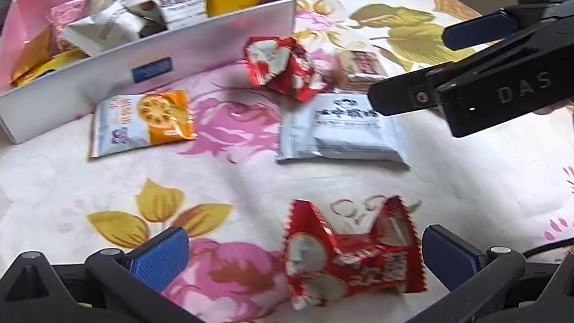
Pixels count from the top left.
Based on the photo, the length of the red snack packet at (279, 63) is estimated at 2.5 inches.
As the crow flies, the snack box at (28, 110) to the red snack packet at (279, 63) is 7.4 inches.
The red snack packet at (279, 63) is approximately 1.6 inches in width.
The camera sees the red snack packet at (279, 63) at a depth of 9.9 inches.
